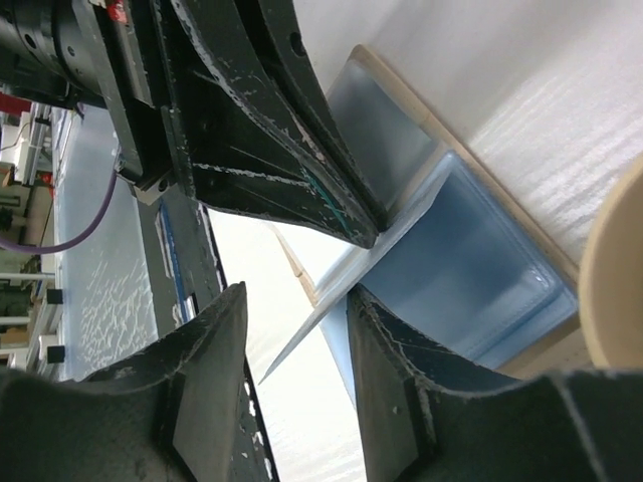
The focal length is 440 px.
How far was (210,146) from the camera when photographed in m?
0.171

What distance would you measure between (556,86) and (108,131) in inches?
22.77

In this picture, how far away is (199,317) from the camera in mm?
109

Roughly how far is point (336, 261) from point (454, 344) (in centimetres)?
7.1

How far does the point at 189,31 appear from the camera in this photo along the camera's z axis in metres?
0.124

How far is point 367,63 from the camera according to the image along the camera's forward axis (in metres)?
0.202

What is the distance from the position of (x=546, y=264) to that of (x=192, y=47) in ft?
0.420

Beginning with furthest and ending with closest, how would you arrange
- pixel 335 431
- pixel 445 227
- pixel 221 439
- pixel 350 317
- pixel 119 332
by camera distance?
pixel 119 332, pixel 335 431, pixel 445 227, pixel 350 317, pixel 221 439

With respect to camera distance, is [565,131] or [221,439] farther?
[565,131]

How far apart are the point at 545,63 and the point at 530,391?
0.452 feet

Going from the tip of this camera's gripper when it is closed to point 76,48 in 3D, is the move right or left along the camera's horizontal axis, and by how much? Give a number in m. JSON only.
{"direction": "left", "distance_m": 0.081}

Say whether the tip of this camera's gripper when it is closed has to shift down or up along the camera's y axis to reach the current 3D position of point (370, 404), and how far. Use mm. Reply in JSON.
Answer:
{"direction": "down", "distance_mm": 19}

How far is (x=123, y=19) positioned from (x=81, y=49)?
4.2cm

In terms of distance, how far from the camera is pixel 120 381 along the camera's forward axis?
0.066 m

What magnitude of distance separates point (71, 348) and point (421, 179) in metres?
0.658

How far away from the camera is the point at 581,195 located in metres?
0.131

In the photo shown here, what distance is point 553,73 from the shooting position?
0.462 ft

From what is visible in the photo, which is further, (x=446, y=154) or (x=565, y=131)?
(x=446, y=154)

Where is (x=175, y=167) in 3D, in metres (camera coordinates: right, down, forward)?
(-0.060, -0.030, 0.176)

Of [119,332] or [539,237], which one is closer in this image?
[539,237]

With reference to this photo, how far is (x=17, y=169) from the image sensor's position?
123.4 cm

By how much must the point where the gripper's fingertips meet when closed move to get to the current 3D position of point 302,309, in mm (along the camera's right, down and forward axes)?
(-1, 19, 78)

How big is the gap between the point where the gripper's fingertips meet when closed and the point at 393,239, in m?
0.047

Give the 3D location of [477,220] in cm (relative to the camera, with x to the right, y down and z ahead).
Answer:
(5.1, -0.7, 14.5)

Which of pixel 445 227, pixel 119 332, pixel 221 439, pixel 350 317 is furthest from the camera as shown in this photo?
pixel 119 332

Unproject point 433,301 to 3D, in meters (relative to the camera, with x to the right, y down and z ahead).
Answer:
(0.039, 0.021, 0.155)

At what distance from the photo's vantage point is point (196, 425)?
0.244ft
